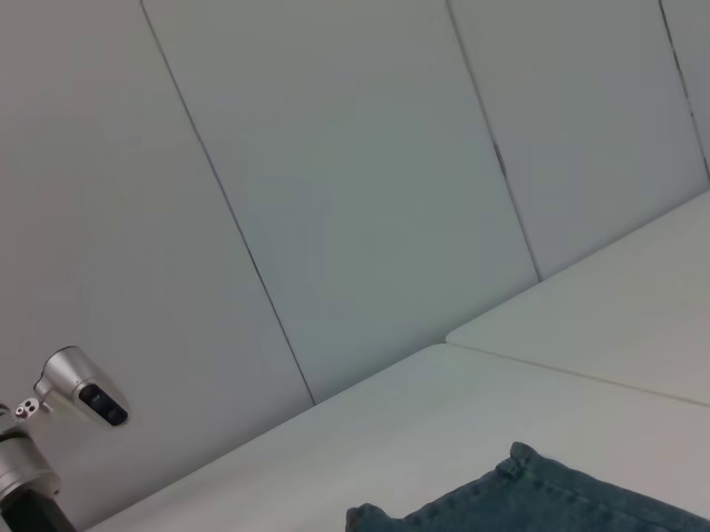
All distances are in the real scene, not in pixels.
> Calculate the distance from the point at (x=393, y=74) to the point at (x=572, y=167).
312 millimeters.
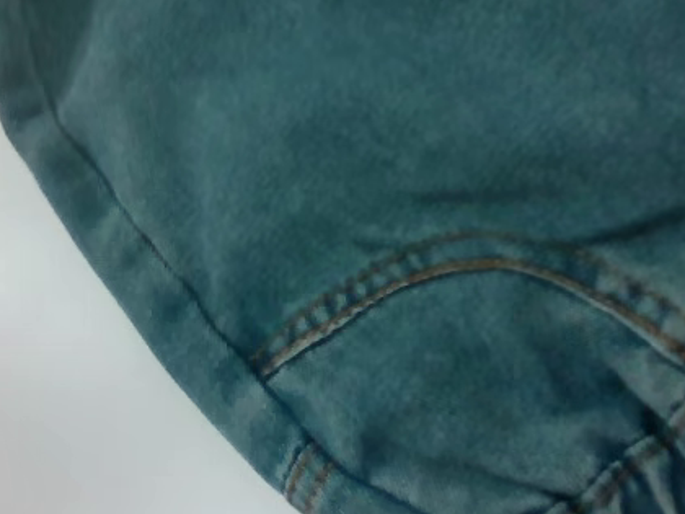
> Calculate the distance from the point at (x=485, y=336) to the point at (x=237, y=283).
71 millimeters.
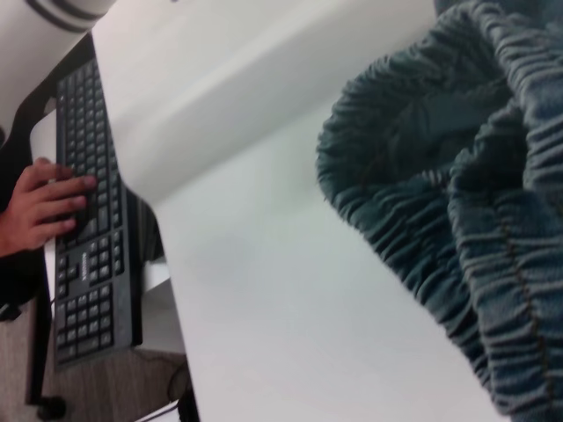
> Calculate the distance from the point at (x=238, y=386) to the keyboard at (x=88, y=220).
481 millimeters.
